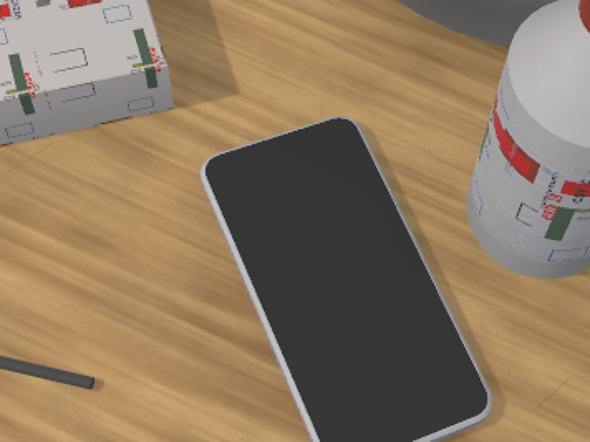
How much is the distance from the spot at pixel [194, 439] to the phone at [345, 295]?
0.083 metres
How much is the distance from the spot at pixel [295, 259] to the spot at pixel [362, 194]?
0.041 metres
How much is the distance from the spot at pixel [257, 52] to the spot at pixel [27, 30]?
0.100 metres
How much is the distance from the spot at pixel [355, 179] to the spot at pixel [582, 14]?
0.146 metres
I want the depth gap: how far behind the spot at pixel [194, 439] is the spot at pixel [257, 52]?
0.087 metres
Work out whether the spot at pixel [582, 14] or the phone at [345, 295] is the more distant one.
the phone at [345, 295]
